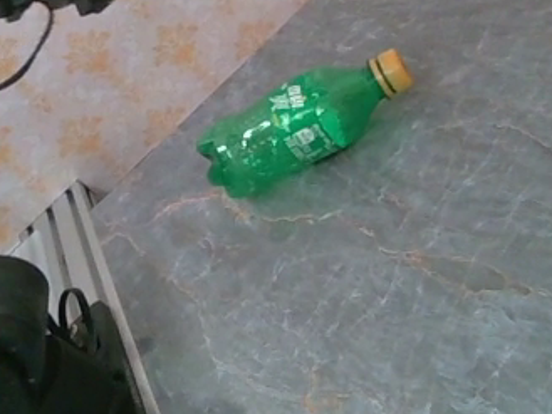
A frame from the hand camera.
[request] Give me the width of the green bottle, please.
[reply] Something like 6.1 cm.
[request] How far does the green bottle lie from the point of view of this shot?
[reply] 45.3 cm.
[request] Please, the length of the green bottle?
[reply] Looks like 16.1 cm.
